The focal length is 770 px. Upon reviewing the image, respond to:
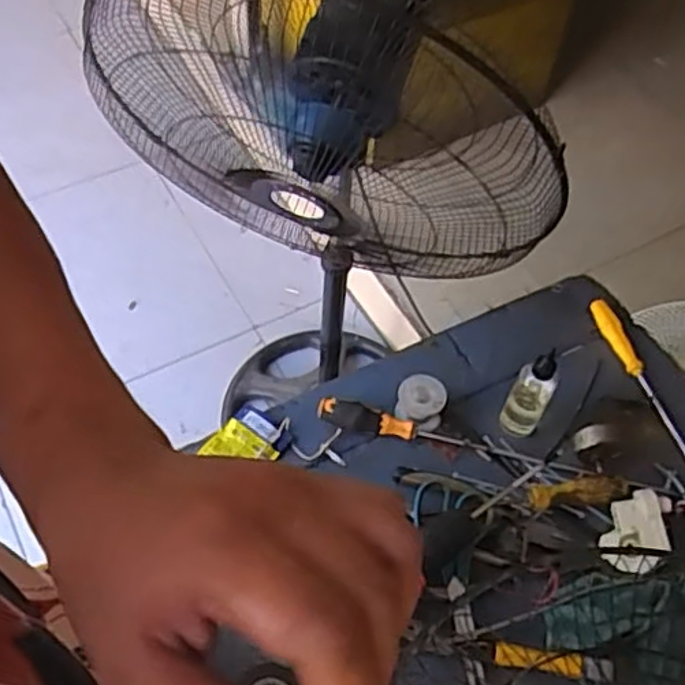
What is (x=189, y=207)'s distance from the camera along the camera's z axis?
1.848 meters

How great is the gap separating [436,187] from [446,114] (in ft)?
0.487

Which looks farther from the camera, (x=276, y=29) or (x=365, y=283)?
(x=365, y=283)

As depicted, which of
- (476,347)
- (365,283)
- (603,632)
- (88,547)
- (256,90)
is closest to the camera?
(88,547)

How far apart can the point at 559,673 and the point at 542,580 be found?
8.5 cm

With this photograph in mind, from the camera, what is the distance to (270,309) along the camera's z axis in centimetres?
178.2

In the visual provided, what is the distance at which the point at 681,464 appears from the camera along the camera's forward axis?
32.92 inches

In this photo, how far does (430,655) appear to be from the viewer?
0.693 meters

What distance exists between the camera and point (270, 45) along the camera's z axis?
765 millimetres

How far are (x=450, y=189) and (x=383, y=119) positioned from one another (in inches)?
5.12

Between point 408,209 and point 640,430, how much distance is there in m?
0.382

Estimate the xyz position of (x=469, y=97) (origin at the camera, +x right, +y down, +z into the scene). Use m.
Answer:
(0.118, -0.227, 0.728)

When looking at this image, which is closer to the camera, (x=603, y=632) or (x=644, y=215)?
(x=603, y=632)

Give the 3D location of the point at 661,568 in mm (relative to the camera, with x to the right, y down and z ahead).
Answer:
(310, 220, 747)

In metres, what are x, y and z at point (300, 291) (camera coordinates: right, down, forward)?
(-0.097, -0.114, 1.746)

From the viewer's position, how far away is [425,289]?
5.134 feet

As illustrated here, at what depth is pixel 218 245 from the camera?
6.049 feet

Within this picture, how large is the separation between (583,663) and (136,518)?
0.590 metres

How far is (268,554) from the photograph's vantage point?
212 mm

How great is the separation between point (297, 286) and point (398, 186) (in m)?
0.826

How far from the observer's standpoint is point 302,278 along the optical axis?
173.9cm

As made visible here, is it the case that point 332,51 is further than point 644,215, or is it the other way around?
point 644,215

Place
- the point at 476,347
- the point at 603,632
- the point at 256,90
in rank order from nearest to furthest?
the point at 603,632, the point at 256,90, the point at 476,347
